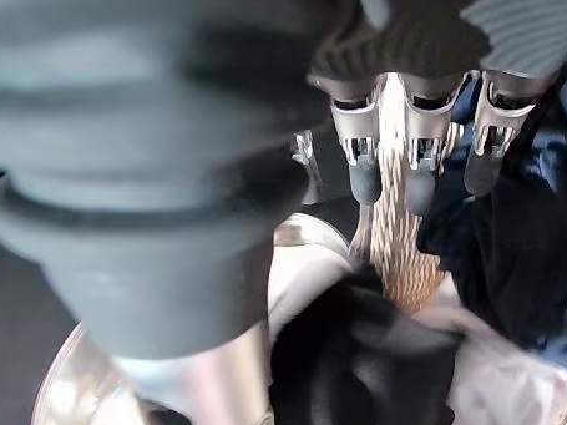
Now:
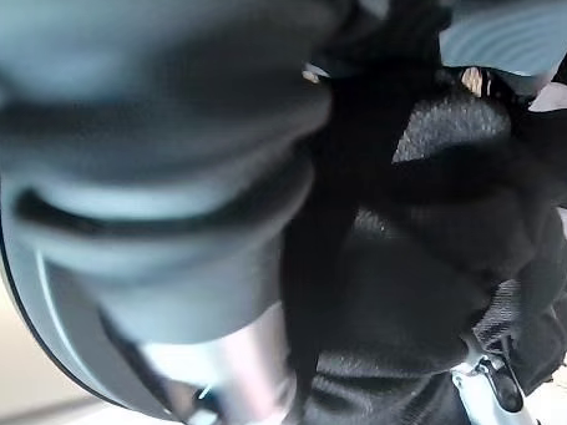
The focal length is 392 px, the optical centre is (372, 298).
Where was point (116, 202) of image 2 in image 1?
on the gripper
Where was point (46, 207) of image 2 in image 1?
on the gripper
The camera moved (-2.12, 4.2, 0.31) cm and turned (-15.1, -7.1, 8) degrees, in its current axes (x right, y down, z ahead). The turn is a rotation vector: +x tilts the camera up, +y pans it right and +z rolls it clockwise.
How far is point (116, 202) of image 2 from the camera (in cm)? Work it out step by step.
In image 1: it moves with the camera, so can't triangulate
Estimated depth ≈ 5.4 cm
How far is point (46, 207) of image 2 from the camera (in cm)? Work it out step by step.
In image 1: it moves with the camera, so can't triangulate
Estimated depth ≈ 5.5 cm
